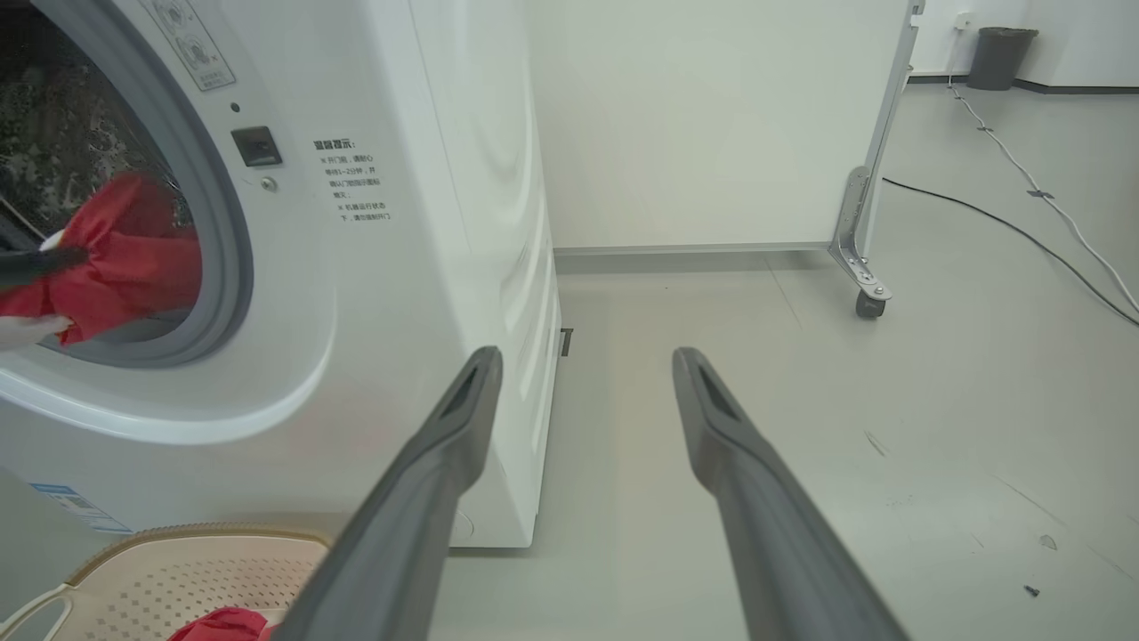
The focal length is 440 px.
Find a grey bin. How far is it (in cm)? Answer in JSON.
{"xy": [1002, 43], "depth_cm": 211.3}
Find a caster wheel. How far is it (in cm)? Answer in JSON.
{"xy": [868, 308], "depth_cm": 79.3}
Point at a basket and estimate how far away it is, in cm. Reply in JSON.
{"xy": [175, 572], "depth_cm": 41.0}
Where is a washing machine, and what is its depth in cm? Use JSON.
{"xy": [326, 117], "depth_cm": 20.9}
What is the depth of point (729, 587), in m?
0.459
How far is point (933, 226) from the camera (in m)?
1.082
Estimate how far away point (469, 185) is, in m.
0.306
